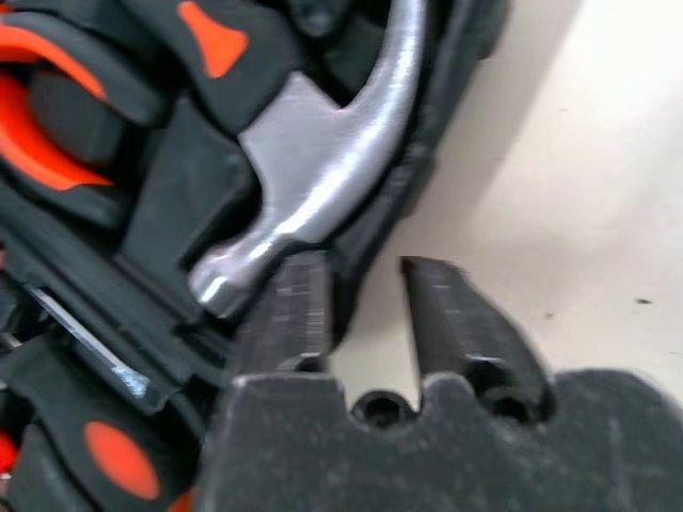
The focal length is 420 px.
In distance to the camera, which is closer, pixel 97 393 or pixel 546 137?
pixel 546 137

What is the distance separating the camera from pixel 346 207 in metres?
0.105

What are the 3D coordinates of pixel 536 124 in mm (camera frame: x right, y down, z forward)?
(52, -34, 112)

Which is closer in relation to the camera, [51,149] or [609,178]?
[609,178]

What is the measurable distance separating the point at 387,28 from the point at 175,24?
0.057 m

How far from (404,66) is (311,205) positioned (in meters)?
0.039

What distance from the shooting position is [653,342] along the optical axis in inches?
4.12

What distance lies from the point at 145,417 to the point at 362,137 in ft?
0.368

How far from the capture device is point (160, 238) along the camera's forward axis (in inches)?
4.97

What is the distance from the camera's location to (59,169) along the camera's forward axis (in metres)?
0.135

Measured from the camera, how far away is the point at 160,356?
0.125 m

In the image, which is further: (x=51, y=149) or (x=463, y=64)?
(x=51, y=149)

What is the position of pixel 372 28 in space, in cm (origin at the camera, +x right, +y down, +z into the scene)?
(0.8, -5.5, 10.4)

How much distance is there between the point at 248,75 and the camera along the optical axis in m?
0.107

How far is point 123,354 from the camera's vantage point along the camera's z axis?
131 millimetres

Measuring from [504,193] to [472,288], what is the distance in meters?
0.040

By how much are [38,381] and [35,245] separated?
48 mm

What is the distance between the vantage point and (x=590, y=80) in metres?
0.107

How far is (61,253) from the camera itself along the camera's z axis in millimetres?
132

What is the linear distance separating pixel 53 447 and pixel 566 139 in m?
0.191

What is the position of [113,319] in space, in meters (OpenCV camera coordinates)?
(-0.071, 0.021, 0.131)
